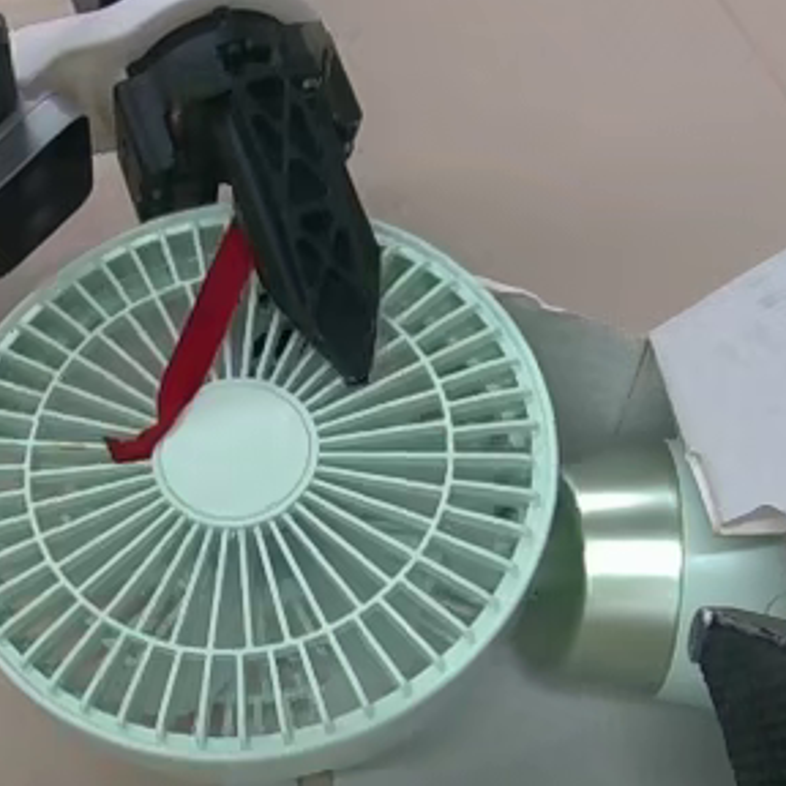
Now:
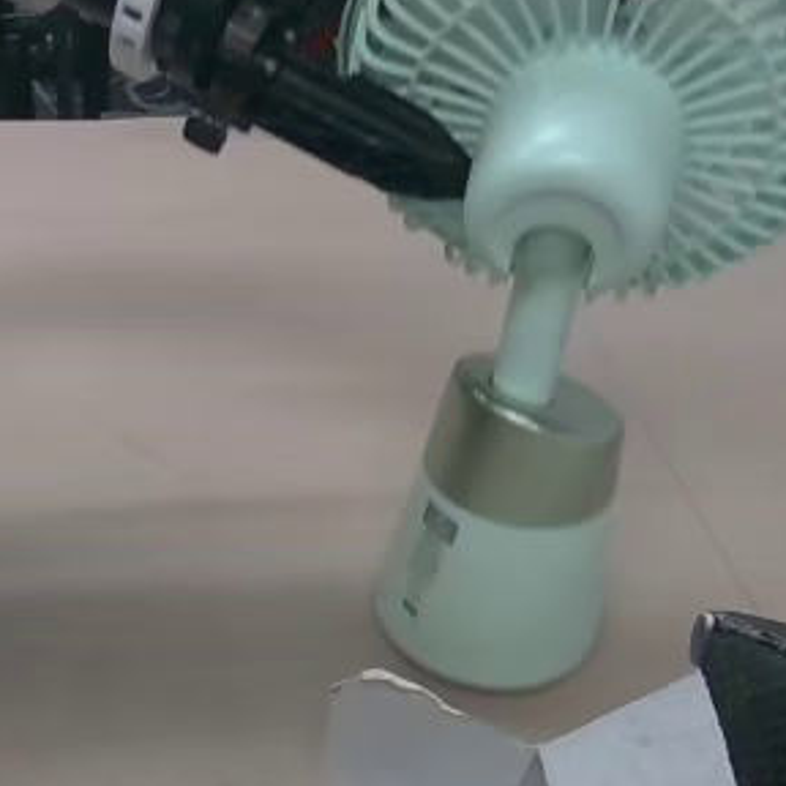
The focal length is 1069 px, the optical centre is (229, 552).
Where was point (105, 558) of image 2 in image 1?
hidden
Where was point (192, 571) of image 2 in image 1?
hidden
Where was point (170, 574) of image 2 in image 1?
hidden
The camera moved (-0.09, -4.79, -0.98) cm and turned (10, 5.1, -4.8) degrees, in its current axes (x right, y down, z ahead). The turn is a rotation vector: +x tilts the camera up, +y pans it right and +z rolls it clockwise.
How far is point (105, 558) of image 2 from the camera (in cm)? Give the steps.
Match in image 1: hidden, so can't triangulate
Depth by eye ≈ 40.0 cm
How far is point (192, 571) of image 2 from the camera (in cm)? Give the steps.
Match in image 1: hidden, so can't triangulate
Depth by eye ≈ 39.7 cm
